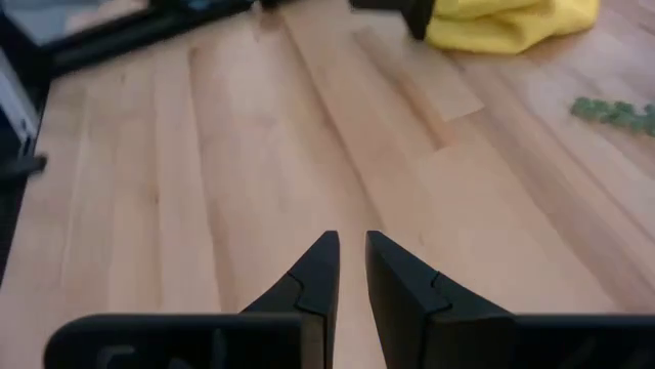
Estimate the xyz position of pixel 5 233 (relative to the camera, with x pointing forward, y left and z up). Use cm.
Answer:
(32.6, 32.0, -4.7)

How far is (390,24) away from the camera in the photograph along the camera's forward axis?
1.337ft

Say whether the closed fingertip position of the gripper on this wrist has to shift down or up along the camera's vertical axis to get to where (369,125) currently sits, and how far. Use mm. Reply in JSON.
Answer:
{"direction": "up", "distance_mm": 77}

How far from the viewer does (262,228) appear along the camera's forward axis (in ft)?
0.924

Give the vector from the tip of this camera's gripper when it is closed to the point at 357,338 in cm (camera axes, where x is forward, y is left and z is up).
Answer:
(11.3, -0.9, -8.4)

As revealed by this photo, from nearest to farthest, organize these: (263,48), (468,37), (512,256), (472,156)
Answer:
(512,256) → (472,156) → (468,37) → (263,48)

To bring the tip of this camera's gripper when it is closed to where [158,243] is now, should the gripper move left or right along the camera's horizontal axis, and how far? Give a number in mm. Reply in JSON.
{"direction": "left", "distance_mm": 159}

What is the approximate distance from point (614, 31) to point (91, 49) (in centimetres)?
65.1

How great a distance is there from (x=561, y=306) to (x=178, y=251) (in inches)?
11.29

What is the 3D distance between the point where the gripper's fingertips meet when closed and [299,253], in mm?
161

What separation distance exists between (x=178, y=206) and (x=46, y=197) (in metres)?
0.160

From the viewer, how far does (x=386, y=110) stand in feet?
1.084

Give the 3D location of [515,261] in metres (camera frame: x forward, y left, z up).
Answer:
(0.233, -0.132, -0.053)

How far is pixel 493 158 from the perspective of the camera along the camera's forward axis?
28.0 centimetres

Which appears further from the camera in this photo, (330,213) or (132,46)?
(132,46)

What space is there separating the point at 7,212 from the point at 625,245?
554 mm

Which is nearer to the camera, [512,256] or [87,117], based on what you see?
[512,256]

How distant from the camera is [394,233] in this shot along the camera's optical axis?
0.851 feet

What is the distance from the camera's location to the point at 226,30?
46.8 cm

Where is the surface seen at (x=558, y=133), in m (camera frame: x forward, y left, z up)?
(0.283, -0.198, 0.045)

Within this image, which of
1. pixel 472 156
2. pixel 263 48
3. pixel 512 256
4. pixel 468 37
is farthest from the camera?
pixel 263 48

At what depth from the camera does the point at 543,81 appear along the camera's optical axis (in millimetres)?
317

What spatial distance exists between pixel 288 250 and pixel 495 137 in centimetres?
20.4

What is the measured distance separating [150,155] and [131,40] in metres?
0.235

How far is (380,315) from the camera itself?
0.089m

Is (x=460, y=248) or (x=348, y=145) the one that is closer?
(x=460, y=248)

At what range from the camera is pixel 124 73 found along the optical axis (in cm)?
45.5
